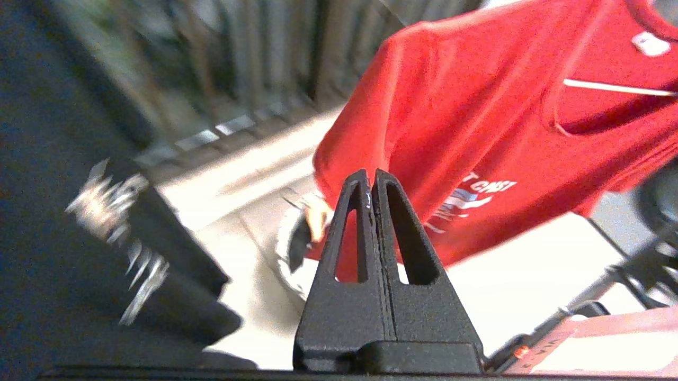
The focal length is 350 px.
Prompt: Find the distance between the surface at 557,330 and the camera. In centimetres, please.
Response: Its depth is about 44.4 centimetres.

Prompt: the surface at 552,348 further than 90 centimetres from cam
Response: No

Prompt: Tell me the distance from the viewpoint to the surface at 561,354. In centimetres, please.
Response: Somewhere near 37.7 centimetres.

